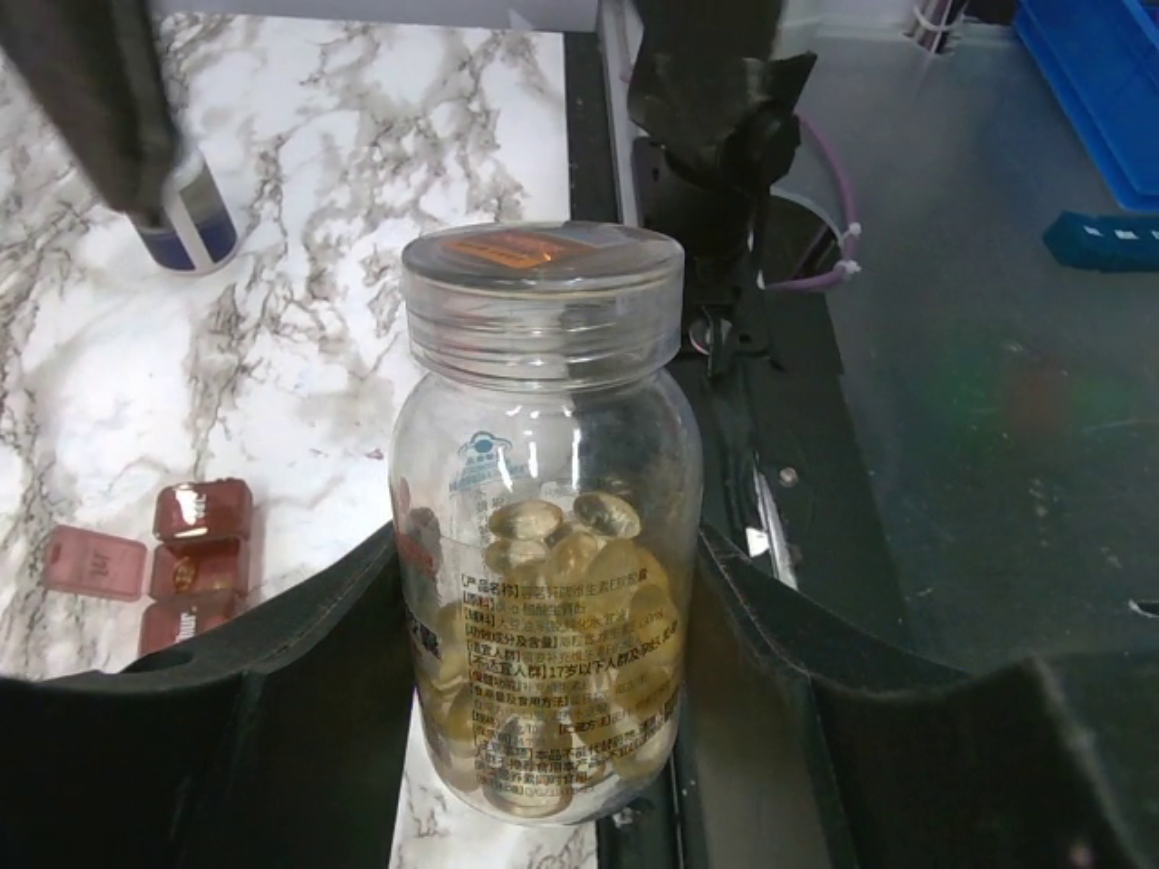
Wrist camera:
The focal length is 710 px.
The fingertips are 193 mm off the table.
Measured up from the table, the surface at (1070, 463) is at 0 mm.
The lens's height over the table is 331 mm.
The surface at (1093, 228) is 28 mm above the table.
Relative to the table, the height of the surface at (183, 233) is 34 mm.
